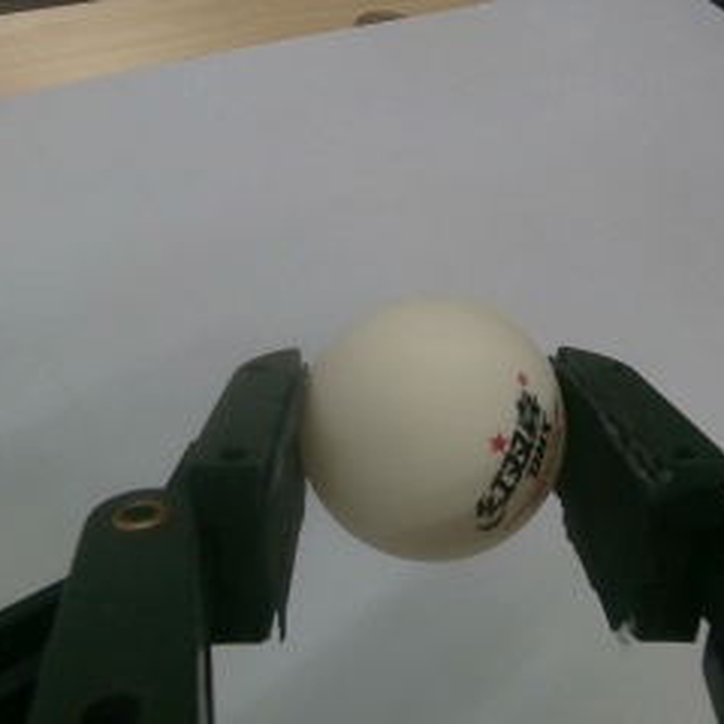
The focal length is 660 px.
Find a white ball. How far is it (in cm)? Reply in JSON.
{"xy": [432, 414], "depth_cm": 7.1}
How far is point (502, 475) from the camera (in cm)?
7.2
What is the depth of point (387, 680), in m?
0.185
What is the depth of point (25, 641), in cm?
6.5
